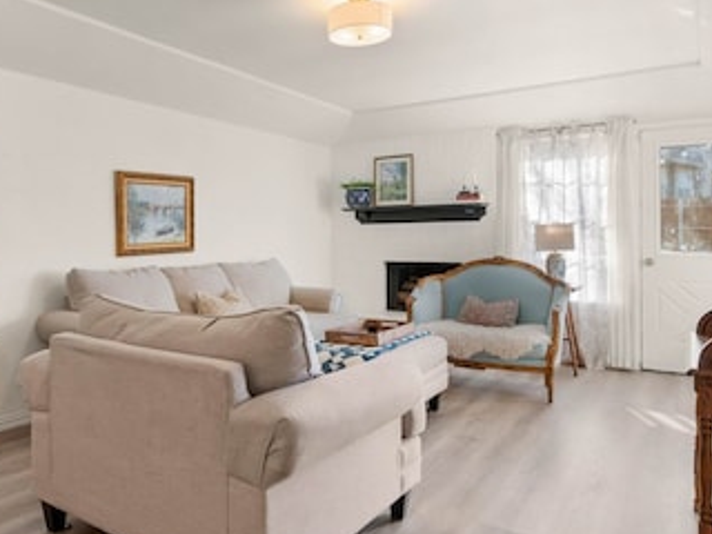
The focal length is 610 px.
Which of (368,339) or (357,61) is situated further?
(357,61)

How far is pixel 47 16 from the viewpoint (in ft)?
10.4

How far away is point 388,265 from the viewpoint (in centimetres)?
682

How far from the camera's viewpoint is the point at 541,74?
16.0ft

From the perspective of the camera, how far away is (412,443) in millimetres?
2652

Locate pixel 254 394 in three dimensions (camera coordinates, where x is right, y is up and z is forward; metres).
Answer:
(-0.32, -0.40, 1.89)

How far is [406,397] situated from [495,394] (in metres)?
2.52

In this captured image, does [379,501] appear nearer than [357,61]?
Yes

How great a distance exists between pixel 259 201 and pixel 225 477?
4.34 m

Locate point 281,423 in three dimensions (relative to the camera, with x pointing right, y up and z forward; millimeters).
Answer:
(-217, -440, 1707)

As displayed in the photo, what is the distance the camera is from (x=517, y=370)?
4609mm

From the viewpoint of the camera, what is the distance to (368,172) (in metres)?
6.91

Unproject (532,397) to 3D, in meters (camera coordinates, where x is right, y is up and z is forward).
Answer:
(1.26, -0.95, 4.67)

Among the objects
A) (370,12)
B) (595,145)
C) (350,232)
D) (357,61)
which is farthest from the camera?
(350,232)

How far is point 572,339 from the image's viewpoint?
5.55m

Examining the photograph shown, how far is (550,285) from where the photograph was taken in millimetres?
5102

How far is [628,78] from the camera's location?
16.4 ft

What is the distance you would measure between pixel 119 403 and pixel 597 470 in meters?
2.45

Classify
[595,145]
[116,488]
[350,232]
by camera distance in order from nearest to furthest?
[116,488]
[595,145]
[350,232]

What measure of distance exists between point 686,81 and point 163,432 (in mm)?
4730

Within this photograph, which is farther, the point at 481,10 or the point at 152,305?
the point at 152,305

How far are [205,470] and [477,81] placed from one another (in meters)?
4.09

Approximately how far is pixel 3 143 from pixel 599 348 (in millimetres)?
5101
